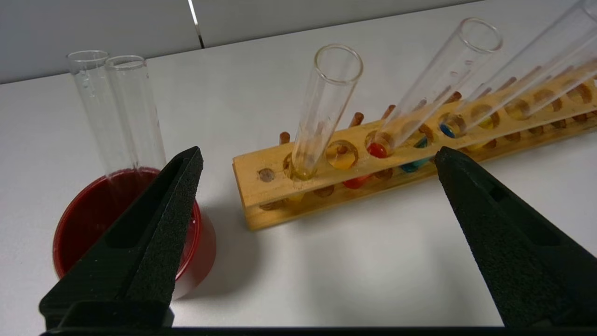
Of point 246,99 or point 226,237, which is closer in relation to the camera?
point 226,237

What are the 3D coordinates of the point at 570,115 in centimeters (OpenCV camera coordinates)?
(21.7, -4.0, 23.5)

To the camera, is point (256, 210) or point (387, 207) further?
point (387, 207)

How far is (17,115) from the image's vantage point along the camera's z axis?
0.300 metres

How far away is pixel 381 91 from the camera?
0.334m

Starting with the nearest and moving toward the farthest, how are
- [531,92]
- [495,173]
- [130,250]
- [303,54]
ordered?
1. [130,250]
2. [531,92]
3. [495,173]
4. [303,54]

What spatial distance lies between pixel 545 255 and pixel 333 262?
19.9 centimetres

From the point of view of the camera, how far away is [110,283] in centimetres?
6.6

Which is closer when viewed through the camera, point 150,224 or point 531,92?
point 150,224

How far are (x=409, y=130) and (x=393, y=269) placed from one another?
13.3 cm

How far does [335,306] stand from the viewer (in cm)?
24.6

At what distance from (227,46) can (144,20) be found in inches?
3.45

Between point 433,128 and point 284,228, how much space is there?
0.480ft

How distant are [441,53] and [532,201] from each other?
0.247m

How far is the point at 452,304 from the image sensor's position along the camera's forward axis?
0.822ft

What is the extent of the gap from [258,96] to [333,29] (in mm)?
134

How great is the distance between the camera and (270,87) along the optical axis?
0.328 meters

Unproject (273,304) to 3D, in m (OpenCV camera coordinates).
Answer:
(-0.018, 0.112, 0.244)

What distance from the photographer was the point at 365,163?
20.2cm

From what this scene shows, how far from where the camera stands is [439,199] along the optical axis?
0.287m

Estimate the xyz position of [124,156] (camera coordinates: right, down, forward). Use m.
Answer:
(-0.099, -0.005, 0.172)

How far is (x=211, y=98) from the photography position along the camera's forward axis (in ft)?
1.043

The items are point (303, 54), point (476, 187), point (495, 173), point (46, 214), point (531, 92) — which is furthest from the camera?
point (303, 54)
